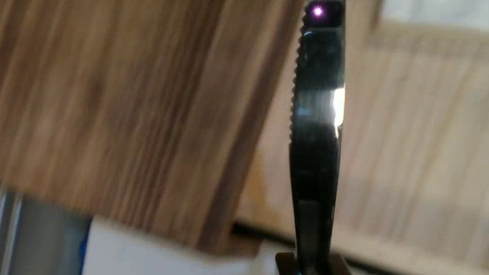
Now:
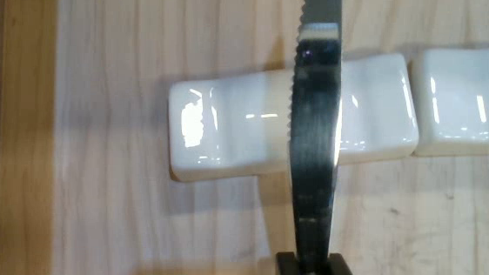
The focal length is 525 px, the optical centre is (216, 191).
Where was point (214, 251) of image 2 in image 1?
[380, 73]
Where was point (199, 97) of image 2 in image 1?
out of view
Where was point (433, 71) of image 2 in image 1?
out of view
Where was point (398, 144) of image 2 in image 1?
out of view
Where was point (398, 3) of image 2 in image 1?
out of view
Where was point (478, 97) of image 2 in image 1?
out of view
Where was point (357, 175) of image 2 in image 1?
[480, 50]
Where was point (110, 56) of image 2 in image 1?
out of view
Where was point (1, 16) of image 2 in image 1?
out of view
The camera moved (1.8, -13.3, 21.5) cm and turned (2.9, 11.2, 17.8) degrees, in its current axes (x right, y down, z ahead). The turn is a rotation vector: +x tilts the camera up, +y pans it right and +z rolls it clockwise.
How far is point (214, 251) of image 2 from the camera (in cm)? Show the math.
Same point in image 1: (380, 73)
Lens distortion: small
Corrected for the turn = (380, 73) rotated by (-2.9, -11.2, -17.8) degrees = (236, 77)
Disparity in y = 77 - 251 = -174 px
Pixels from centre = 77 - 191 = -114 px
Depth = (focal length × move down - pixels from centre × move ahead) / disparity = (525 × (-13.3) - (-114) × 21.5) / (-174) = (-6982.5 - (-2451)) / (-174) = -4531.5 / (-174) = 26.0 cm
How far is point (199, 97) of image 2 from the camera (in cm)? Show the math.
Same point in image 1: out of view, so can't triangulate
Depth by eye ≈ 24.9 cm
